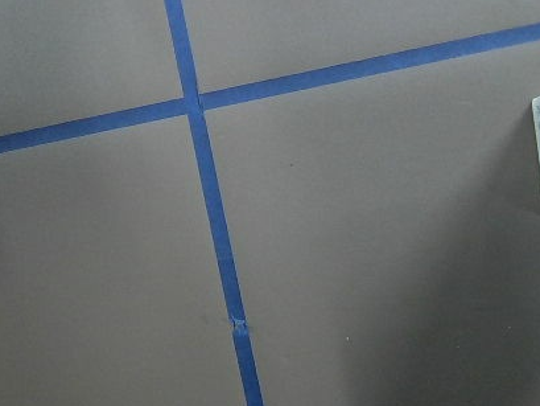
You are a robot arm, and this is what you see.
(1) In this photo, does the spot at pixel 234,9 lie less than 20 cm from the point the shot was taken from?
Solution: No.
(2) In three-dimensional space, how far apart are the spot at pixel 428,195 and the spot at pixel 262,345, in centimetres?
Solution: 13.2 cm.
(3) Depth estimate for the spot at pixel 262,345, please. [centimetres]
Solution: 36.3 cm.
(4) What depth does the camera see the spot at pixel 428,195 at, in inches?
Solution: 14.2 in.
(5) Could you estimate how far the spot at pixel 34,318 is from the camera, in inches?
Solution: 14.3 in.
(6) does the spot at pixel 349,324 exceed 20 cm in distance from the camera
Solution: Yes.
